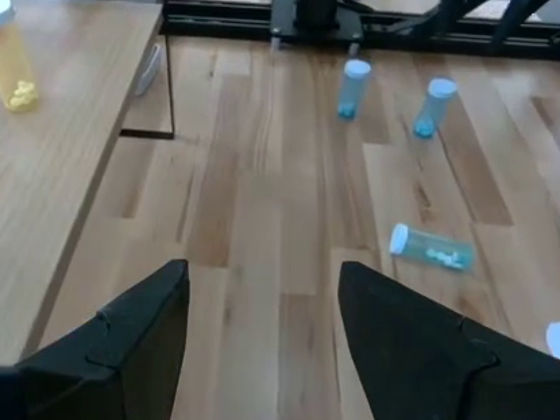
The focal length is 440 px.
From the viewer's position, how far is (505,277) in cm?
39.6

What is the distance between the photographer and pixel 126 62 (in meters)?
0.30

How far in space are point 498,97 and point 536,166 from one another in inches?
4.79

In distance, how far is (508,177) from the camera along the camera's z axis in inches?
18.85

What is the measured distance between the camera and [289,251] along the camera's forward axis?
1.271 ft

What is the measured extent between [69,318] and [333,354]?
0.669 ft

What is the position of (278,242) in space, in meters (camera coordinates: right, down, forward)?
(-0.003, 0.029, 0.393)

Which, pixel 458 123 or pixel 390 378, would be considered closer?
pixel 390 378

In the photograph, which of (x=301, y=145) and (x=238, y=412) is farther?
(x=301, y=145)

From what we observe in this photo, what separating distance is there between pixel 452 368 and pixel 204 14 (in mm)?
648

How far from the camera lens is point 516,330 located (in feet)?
1.20

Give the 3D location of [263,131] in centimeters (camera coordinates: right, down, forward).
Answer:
(-1.9, -8.7, 48.7)

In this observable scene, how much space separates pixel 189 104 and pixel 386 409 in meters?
0.47

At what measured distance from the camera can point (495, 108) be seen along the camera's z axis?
55.6 centimetres

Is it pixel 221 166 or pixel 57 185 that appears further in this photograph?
pixel 221 166

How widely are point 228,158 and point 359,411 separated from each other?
0.866 ft

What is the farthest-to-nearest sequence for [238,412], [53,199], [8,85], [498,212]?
[498,212]
[238,412]
[8,85]
[53,199]

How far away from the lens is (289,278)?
0.37 m

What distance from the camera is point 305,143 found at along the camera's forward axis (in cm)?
48.0

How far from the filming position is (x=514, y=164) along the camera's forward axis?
0.49m

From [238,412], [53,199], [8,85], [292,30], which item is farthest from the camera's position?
[292,30]

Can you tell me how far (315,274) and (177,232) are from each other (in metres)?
0.13

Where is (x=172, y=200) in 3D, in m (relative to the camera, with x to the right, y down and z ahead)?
(-0.104, -0.009, 0.409)
